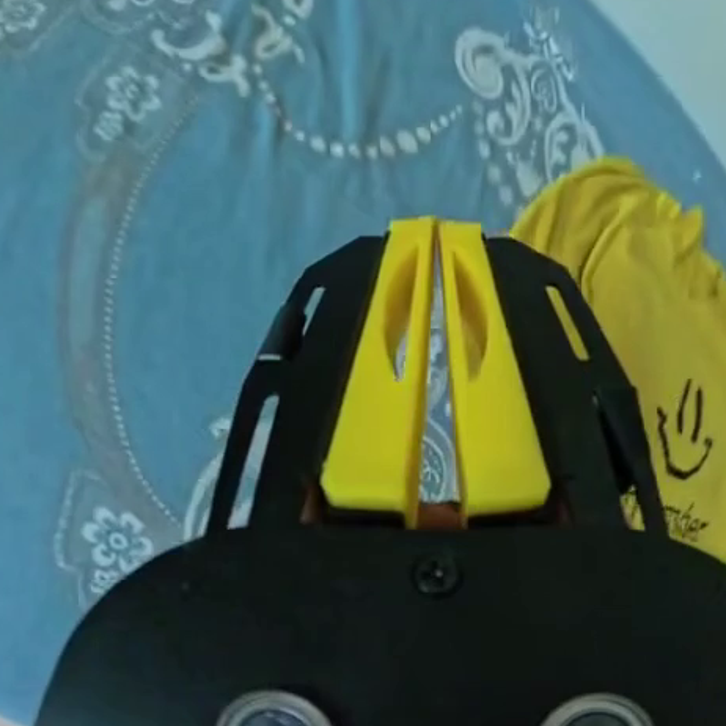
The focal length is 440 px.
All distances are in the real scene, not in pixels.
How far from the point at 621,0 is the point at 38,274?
40.89 inches

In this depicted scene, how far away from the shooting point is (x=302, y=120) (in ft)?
1.21

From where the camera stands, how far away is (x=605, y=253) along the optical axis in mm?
538

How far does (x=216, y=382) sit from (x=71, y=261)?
5.63 inches

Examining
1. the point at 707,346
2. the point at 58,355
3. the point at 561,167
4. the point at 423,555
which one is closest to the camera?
the point at 423,555

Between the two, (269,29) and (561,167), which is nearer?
(269,29)

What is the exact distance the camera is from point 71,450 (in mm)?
295

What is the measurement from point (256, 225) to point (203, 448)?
0.601 feet

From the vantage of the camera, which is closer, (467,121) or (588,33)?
(467,121)

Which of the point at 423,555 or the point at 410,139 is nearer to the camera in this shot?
the point at 423,555

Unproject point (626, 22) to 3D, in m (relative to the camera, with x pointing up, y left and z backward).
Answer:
(0.680, -0.540, -0.613)

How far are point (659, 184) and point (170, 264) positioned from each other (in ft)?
2.60

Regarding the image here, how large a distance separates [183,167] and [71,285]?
0.13 m

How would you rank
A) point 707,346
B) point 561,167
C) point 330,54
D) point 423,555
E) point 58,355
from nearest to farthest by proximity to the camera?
point 423,555 < point 58,355 < point 330,54 < point 561,167 < point 707,346

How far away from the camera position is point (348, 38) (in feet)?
1.26

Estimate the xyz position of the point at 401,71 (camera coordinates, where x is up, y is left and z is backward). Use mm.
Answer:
(317, -35, -413)

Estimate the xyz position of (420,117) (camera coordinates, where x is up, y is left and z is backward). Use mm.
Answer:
(263, -57, -424)

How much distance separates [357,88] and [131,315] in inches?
11.99

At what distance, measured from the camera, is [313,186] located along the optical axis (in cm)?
37.5

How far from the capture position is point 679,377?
0.63 metres

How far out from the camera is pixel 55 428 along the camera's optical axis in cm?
29.1

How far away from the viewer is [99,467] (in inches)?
11.97

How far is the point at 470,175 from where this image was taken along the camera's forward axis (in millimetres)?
453
